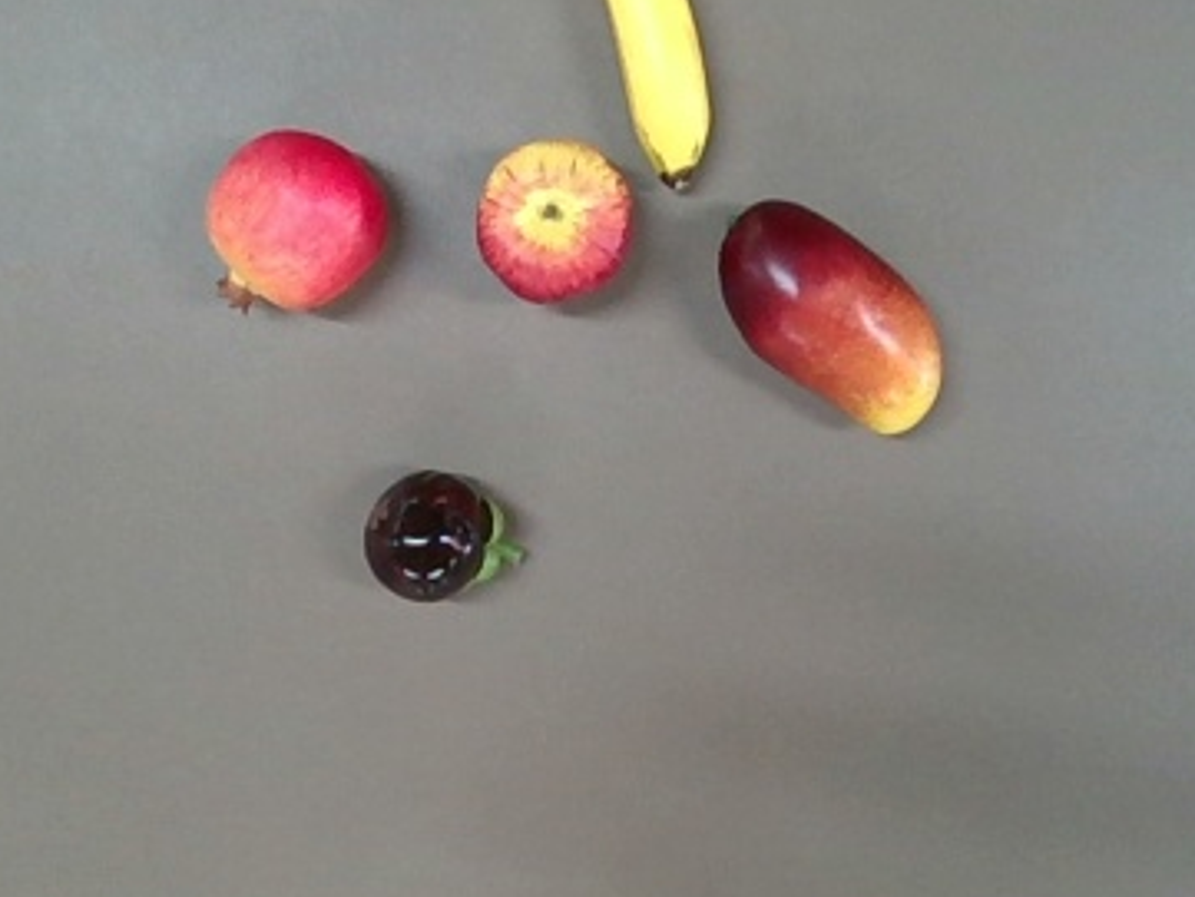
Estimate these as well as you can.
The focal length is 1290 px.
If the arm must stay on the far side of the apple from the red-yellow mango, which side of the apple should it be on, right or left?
left

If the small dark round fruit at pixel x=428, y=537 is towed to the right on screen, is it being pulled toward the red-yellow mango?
yes

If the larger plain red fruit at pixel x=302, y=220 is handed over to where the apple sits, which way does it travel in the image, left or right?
right

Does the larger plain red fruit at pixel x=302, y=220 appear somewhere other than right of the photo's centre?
yes

